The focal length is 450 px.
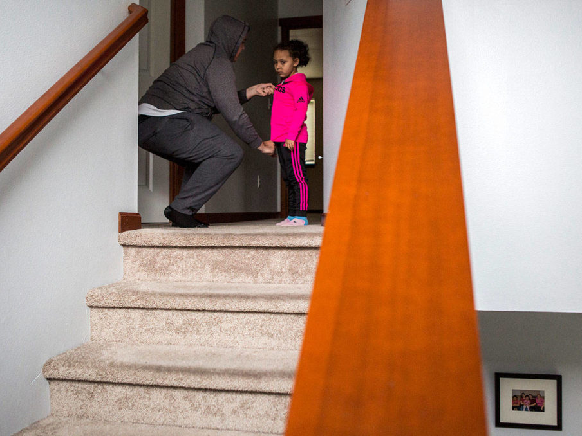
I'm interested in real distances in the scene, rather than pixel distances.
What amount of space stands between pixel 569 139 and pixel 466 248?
1.11 m

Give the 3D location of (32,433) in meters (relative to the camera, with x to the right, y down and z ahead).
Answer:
(-0.63, 0.53, 1.10)

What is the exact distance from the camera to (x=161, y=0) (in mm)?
2929

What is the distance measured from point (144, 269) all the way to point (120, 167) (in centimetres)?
39

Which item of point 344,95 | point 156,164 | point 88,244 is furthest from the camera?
point 156,164

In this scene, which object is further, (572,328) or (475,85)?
(572,328)

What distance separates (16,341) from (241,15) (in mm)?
3546

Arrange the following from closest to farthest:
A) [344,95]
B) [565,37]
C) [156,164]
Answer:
[565,37] < [344,95] < [156,164]

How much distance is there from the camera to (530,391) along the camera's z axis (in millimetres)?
2023

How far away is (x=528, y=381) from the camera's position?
204 cm

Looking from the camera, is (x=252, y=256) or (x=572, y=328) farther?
(x=572, y=328)

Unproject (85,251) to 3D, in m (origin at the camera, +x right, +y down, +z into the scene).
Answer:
(-0.66, 0.11, 1.43)

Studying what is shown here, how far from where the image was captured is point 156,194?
2.90m

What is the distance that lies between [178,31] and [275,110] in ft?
3.20

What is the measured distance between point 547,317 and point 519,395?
1.25ft

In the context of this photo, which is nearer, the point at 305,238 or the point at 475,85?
the point at 475,85

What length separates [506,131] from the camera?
1.25 metres

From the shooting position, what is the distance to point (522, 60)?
4.09ft

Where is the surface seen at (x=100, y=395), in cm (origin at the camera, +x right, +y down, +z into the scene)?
(-50, 47, 117)

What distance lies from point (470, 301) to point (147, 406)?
1.08 m

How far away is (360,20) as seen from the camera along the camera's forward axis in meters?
1.83

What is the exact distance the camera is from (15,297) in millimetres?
1140

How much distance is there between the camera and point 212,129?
2099 millimetres
